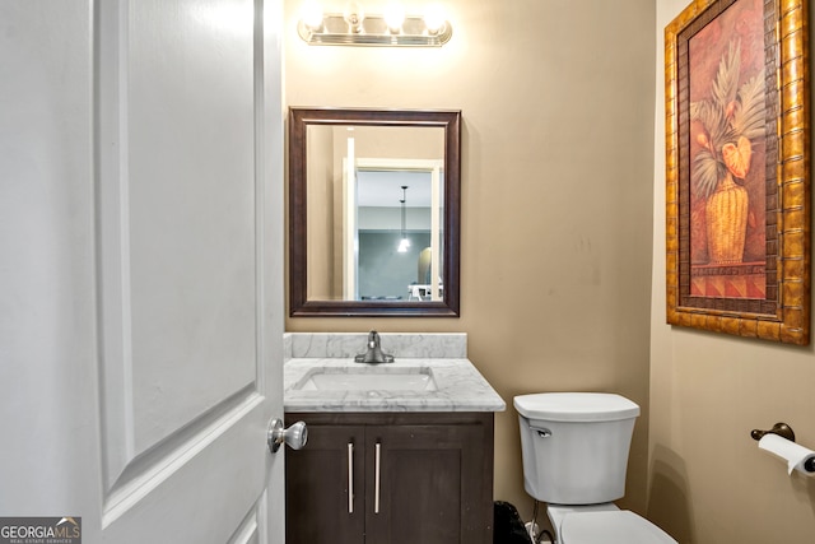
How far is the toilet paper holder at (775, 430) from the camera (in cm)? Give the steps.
Opposite edges: (750, 432), (794, 433)
Physical size ≈ 12.6 cm
Size in the image = √((794 − 750)² + (433 − 432)²) = 44 px
Focal length ≈ 400 px
Distance = focal length × physical size / size in the image = 400 × 12.6 / 44 = 114.5 cm
